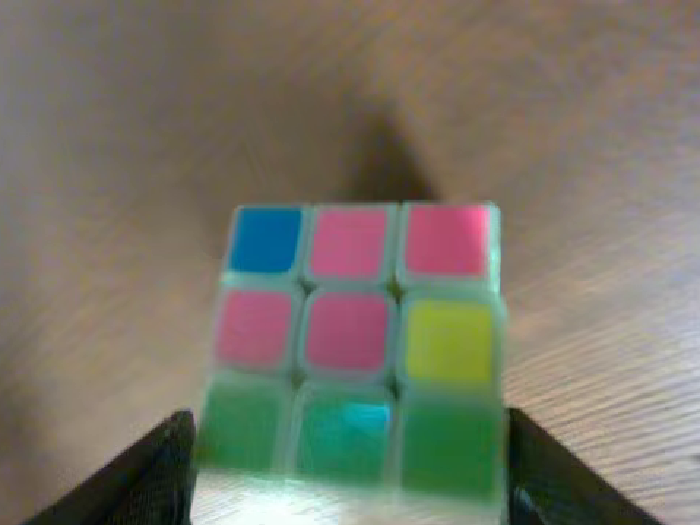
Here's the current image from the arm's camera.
- How far is the cube at pixel x=352, y=236 in front of your fingers, counting only the gripper's forward direction?
- 13 mm
- In the tool frame, what's the up-or-down component of the offset to the cube at pixel x=352, y=236 from the tool axis?
1. up by 38 mm 2. down by 38 mm
- 1
- Exercise: find the lateral displacement from the fingertips to the cube at pixel x=352, y=236.
- Right by 4 mm
